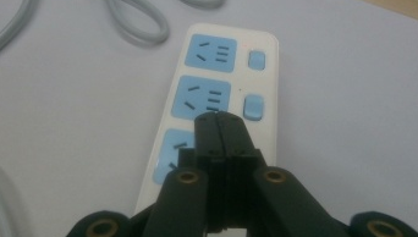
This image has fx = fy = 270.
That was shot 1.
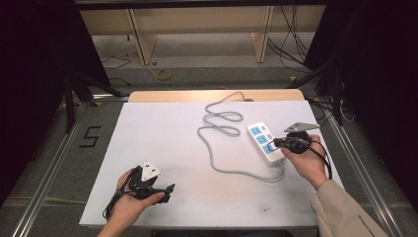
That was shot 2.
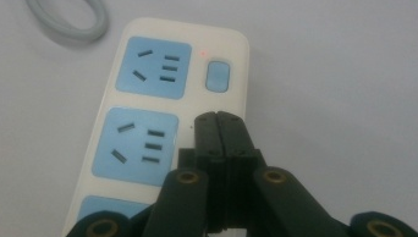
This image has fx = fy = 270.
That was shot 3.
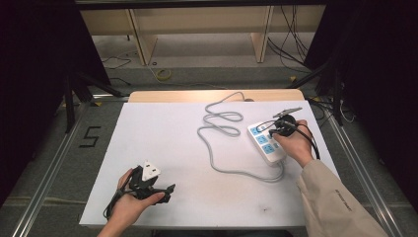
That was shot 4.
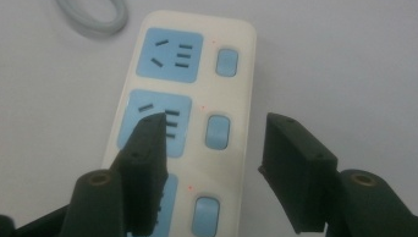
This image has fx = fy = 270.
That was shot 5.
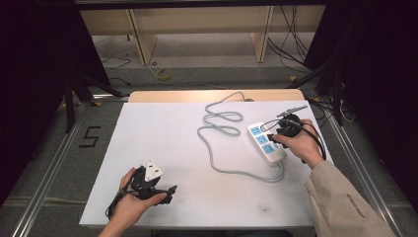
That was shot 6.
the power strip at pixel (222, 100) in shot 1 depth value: 7 inches
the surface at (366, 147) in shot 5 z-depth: 7 inches
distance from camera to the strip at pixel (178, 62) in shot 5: 6 inches
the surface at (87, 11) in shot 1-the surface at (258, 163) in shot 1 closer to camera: the surface at (258, 163) in shot 1
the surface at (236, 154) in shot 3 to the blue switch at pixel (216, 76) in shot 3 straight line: 3 inches
